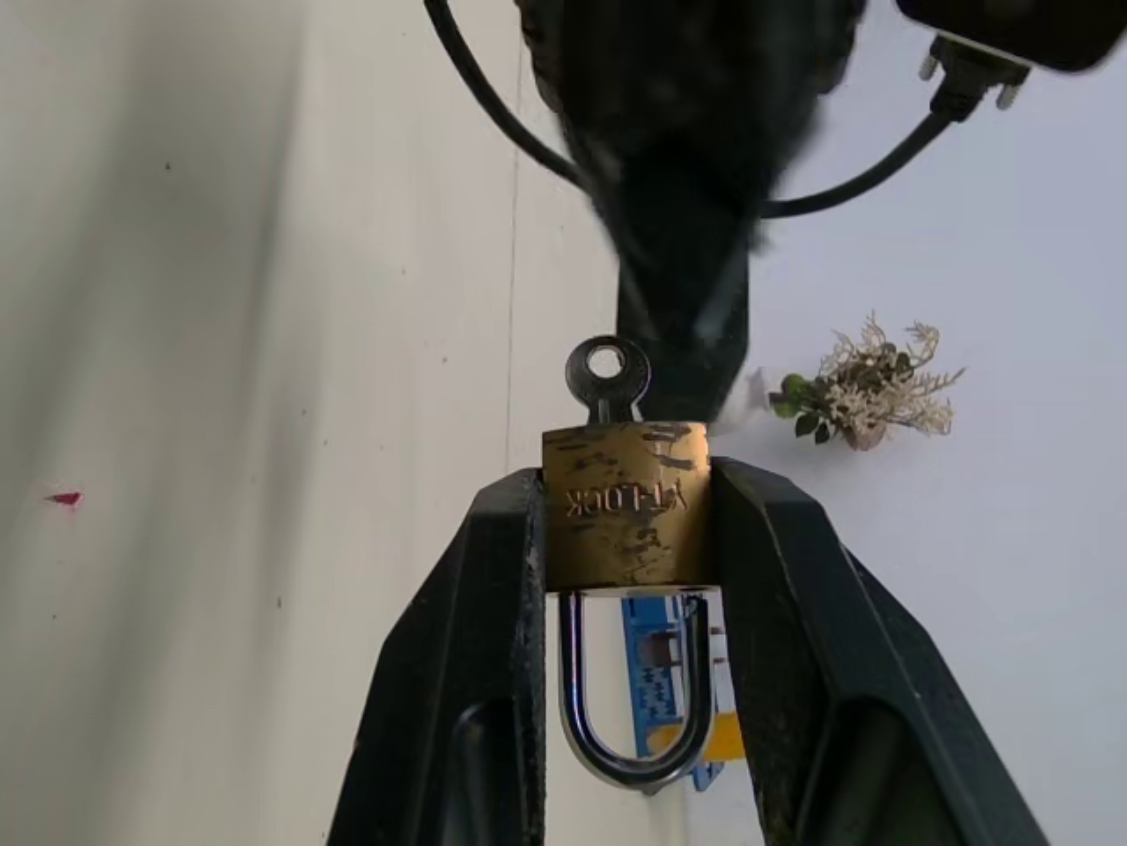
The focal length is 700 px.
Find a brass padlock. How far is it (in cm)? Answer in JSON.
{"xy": [624, 476], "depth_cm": 9.4}
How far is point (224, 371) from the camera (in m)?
0.21
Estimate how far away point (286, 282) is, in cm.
24.0
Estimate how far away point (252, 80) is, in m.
0.24
